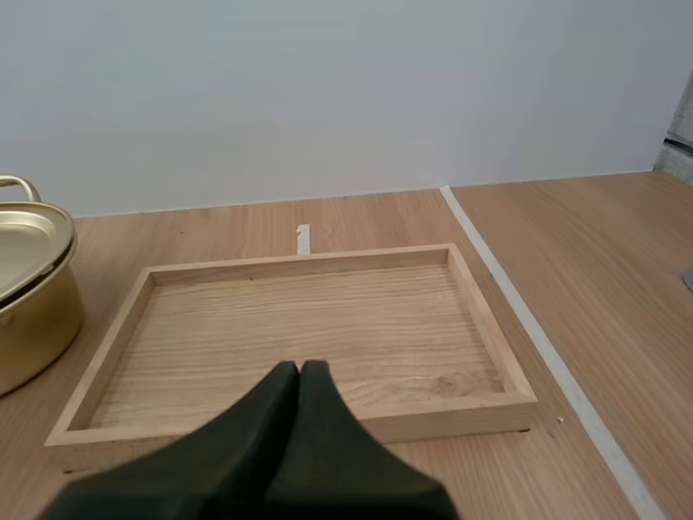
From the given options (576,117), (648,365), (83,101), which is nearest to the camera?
(648,365)

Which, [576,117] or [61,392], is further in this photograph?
[576,117]

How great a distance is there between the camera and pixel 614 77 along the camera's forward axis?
43.8 cm

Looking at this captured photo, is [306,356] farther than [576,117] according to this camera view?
No

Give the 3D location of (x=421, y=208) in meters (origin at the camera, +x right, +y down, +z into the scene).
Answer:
(0.078, -0.060, 0.454)

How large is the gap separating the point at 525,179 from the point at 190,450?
50.8 cm

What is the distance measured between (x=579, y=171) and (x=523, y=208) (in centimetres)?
11.6

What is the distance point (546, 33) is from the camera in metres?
0.408

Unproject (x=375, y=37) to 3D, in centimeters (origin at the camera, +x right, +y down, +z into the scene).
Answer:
(2.5, -21.6, 39.7)

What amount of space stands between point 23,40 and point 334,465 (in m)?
0.486

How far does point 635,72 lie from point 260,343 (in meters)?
0.468

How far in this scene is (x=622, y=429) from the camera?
0.758ft

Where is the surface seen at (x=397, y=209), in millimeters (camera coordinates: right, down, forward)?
(53, -59, 455)

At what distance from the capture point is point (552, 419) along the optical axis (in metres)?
0.237

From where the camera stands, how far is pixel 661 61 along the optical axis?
1.420ft

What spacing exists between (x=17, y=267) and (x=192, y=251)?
15.1cm

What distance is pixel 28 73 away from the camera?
390 millimetres

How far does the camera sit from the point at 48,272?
26.6 cm

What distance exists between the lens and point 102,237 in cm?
43.8

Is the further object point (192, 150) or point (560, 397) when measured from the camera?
point (192, 150)

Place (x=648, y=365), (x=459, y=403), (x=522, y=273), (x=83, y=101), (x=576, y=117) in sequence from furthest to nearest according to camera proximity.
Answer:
(x=576, y=117) > (x=83, y=101) > (x=522, y=273) > (x=648, y=365) > (x=459, y=403)

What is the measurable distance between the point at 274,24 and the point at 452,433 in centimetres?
37.2

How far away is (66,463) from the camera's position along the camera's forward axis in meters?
0.225
